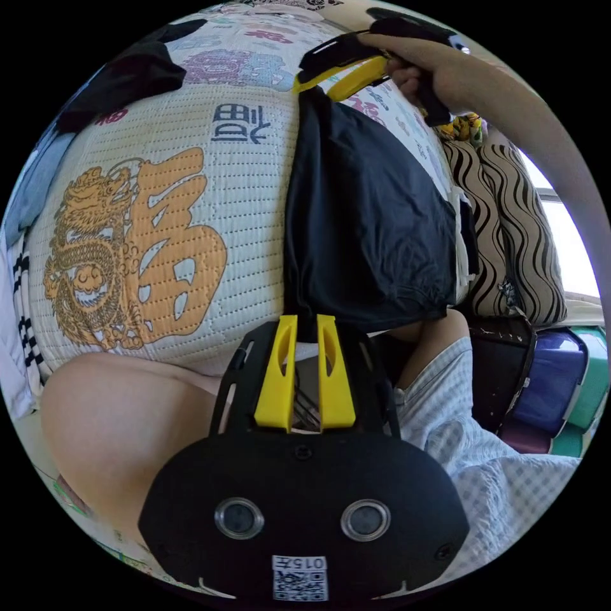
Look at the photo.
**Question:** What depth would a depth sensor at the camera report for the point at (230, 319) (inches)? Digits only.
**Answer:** 5.9

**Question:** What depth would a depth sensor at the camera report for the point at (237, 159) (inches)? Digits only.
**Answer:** 5.0

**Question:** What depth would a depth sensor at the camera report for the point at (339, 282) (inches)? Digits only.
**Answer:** 7.8

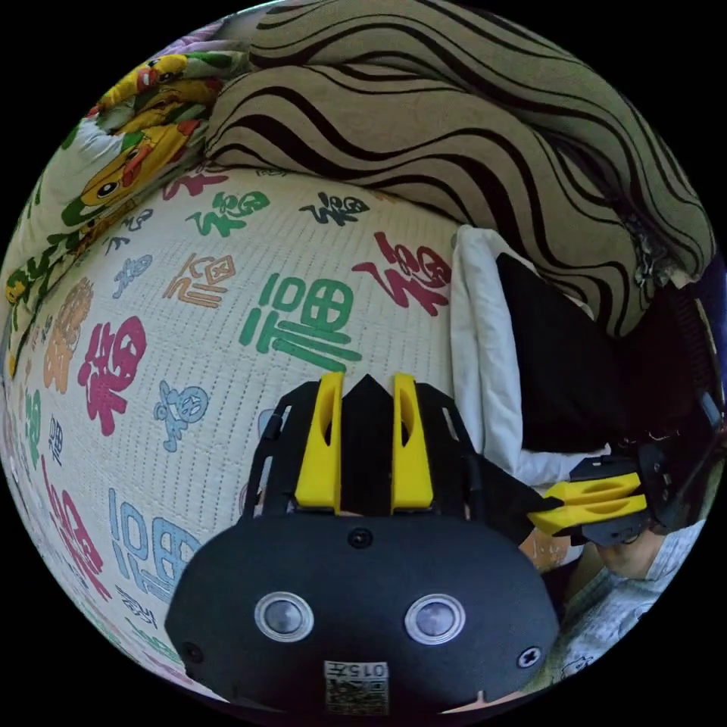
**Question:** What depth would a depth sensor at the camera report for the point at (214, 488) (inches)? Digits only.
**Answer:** 4.7

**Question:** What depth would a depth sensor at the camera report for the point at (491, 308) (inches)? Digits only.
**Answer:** 5.9

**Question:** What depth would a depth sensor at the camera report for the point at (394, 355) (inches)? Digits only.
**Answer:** 7.4

